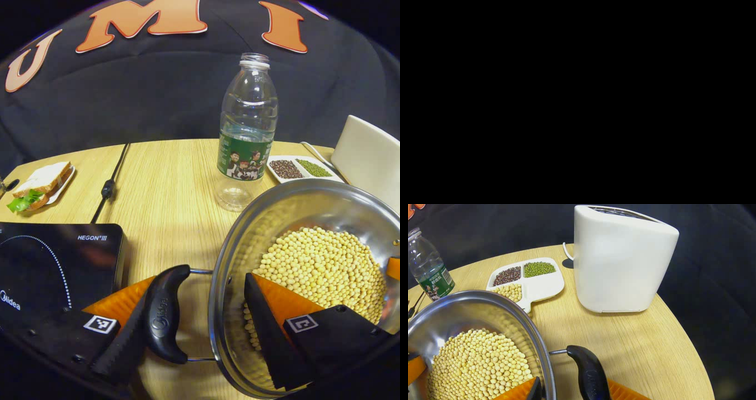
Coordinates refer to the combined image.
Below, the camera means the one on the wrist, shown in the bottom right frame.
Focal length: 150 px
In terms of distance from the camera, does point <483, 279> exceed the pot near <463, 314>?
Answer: Yes.
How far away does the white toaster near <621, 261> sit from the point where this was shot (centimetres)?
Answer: 15.5 cm.
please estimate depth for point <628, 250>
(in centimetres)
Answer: 14.4 cm.
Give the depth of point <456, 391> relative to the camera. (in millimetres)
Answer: 100 mm.
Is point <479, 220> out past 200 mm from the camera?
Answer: Yes.
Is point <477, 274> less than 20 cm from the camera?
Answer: No.
